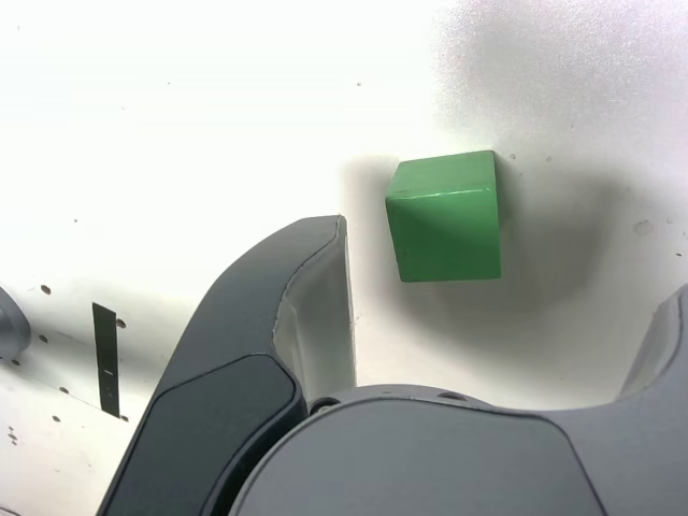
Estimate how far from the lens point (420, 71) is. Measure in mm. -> 169 mm
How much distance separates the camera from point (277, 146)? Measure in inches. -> 8.0 in
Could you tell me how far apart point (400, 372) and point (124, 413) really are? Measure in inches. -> 11.0 in
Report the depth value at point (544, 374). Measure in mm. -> 234 mm
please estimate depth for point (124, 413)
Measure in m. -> 0.388 m
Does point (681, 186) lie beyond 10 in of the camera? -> No
